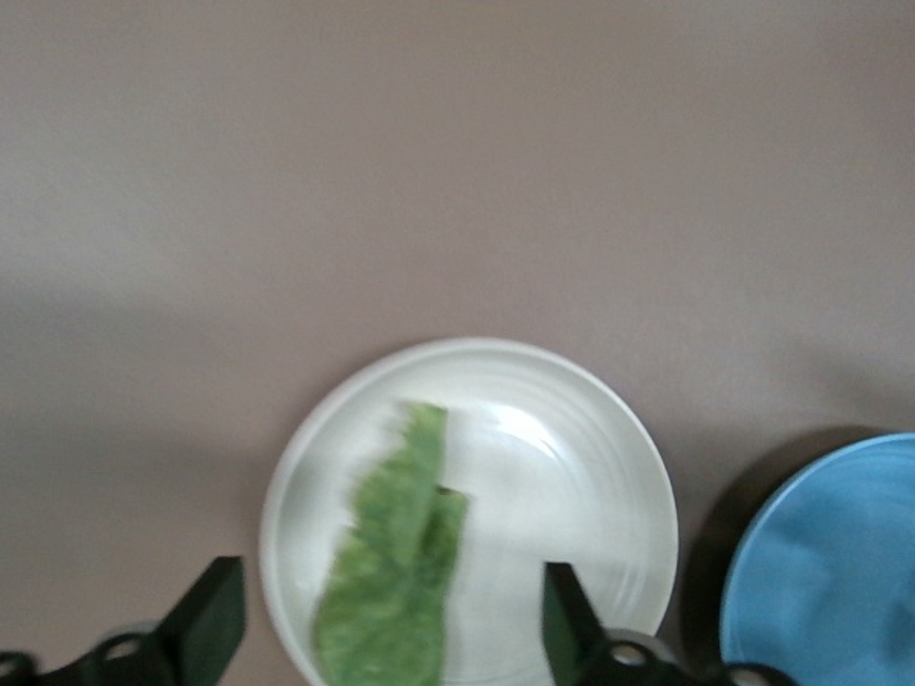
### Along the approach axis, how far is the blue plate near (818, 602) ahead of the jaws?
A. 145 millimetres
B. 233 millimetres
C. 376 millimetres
A

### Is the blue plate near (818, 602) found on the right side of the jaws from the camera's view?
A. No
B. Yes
B

